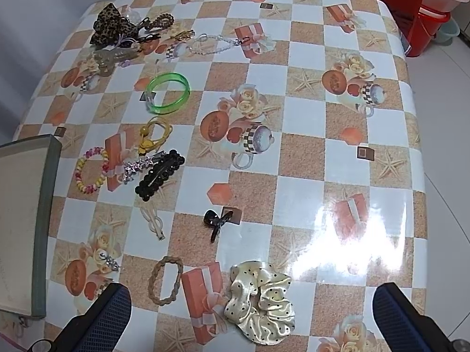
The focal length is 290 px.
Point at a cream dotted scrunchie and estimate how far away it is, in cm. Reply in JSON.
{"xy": [267, 322], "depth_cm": 30.7}
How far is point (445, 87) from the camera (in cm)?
107.0
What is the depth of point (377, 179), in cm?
36.6
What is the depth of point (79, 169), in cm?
39.2
